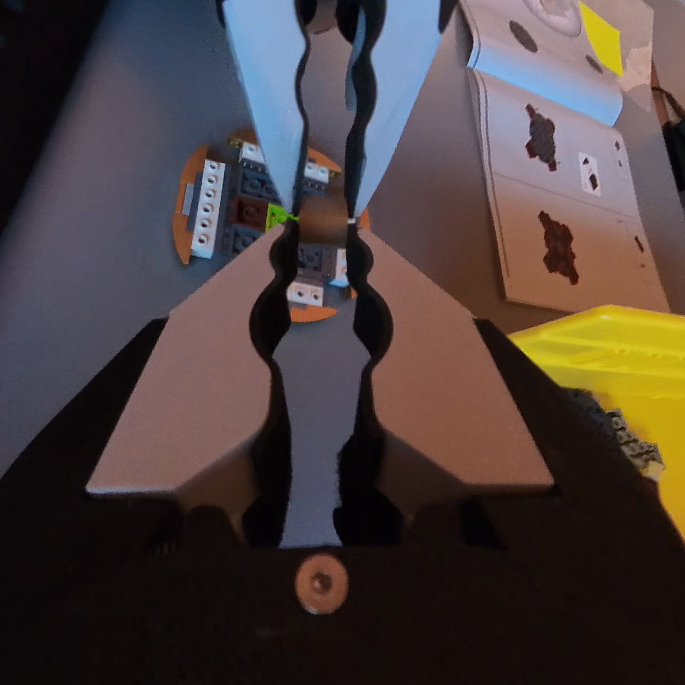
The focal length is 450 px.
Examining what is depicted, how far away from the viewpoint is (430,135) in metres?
0.294

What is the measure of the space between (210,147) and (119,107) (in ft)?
0.150

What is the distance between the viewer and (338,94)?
0.867 ft

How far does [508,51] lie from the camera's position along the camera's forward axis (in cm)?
34.1

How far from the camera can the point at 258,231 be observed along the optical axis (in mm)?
211

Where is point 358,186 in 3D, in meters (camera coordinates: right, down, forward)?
(0.005, -0.051, 0.139)

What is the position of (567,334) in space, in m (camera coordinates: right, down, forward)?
(0.089, -0.006, 0.184)

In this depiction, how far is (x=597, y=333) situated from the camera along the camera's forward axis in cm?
18.6

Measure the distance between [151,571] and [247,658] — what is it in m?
0.014

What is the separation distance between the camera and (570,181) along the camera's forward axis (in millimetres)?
350

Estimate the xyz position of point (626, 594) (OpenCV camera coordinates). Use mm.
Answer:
(33, 28, 59)

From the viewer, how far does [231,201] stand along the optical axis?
0.208 m

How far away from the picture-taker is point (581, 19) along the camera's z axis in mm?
433

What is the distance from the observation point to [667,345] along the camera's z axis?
20.9 cm
